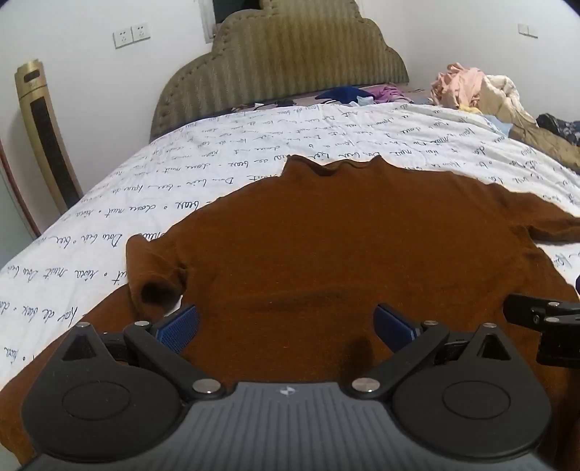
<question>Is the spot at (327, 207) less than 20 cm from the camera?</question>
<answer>no</answer>
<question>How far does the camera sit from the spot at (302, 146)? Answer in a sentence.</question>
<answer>Measured from the camera, the spot at (302, 146) is 47.1 cm away.</answer>
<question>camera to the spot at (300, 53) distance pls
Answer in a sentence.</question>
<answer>Looking through the camera, the spot at (300, 53) is about 125.8 cm away.</answer>
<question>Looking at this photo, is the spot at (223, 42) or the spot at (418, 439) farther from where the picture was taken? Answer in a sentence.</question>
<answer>When the spot at (223, 42) and the spot at (418, 439) are compared by camera distance, the farther is the spot at (223, 42).</answer>
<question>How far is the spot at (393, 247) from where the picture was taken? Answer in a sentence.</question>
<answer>The spot at (393, 247) is at a depth of 22.7 cm.</answer>
